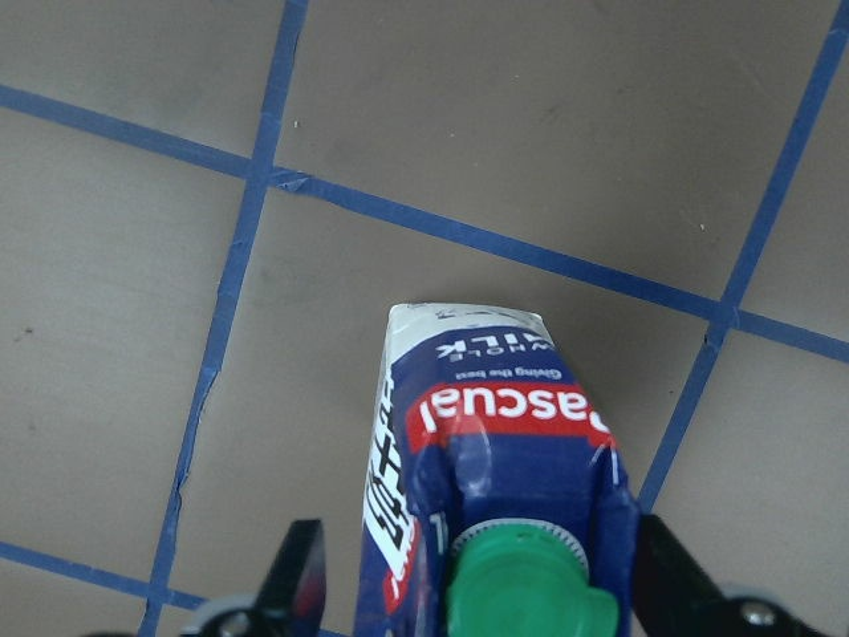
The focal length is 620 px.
How much distance separates the camera from the green cap in centimeters?

12.3 cm

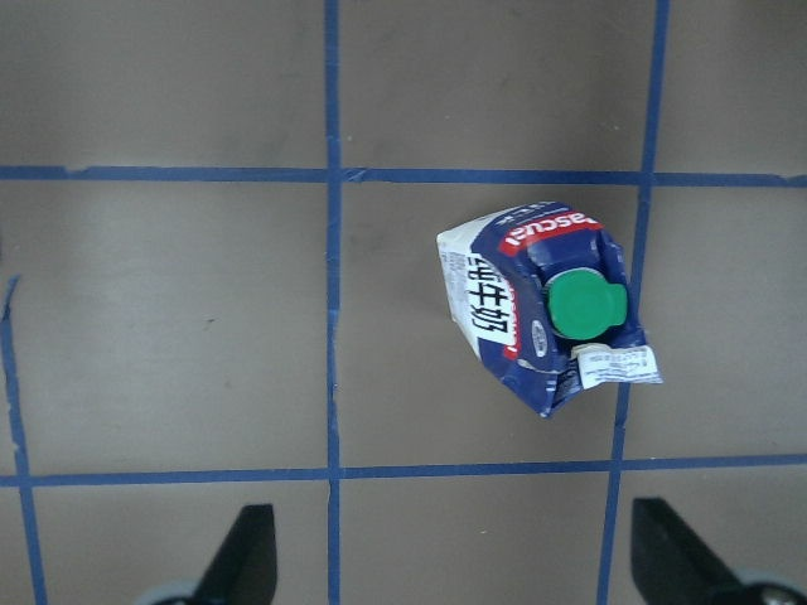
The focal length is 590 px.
How much distance separates the camera from the green cap in centimeters?

26.1 cm

